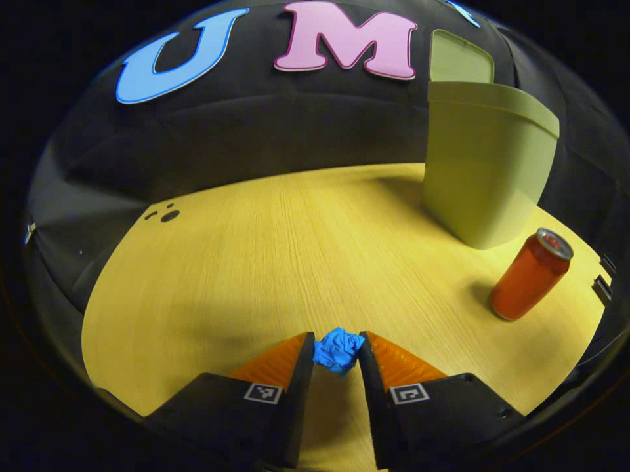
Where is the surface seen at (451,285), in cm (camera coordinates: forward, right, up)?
(21.3, 16.8, -7.0)

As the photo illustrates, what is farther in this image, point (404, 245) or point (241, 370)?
point (404, 245)

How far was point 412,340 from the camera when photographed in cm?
16.5

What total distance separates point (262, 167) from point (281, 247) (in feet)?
0.982

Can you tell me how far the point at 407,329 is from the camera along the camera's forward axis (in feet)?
0.581

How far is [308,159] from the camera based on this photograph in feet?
1.644

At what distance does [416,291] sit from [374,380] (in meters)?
0.173

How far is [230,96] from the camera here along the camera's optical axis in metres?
0.322

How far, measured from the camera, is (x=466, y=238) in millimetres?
267

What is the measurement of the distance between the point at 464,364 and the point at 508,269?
0.421 ft

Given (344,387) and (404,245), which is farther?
(404,245)

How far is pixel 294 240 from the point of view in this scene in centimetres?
31.1

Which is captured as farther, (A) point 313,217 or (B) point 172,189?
(B) point 172,189

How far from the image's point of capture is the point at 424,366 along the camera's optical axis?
0.074 meters

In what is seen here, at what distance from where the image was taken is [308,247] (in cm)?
29.7

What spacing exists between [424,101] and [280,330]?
0.642 metres

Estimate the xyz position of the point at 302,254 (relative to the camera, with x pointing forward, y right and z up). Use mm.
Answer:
(285, -17, -29)
